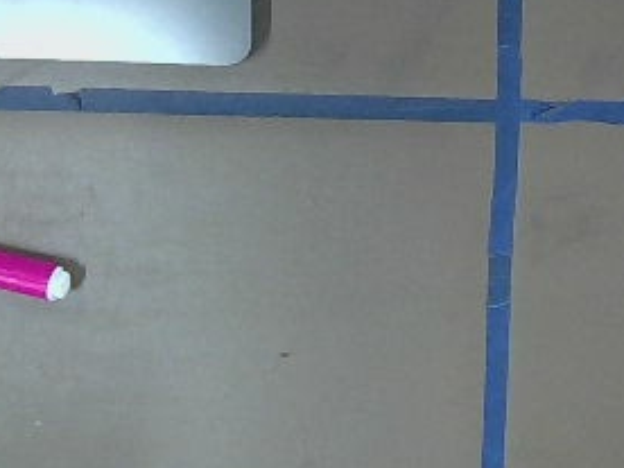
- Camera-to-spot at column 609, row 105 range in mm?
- 428 mm
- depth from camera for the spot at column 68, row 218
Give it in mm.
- 465 mm
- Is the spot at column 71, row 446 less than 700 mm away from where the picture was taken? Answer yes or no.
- Yes
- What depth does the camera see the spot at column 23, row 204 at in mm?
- 466 mm
